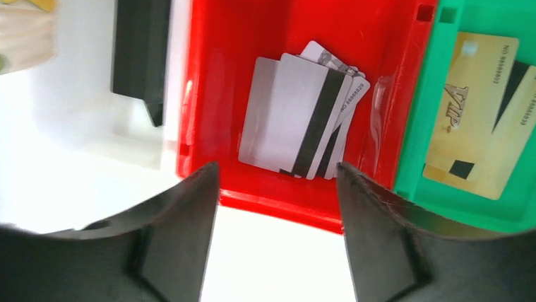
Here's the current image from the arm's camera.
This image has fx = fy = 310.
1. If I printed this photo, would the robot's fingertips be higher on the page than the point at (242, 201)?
Yes
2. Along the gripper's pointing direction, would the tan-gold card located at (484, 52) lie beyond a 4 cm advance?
Yes
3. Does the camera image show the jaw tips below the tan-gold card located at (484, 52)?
Yes
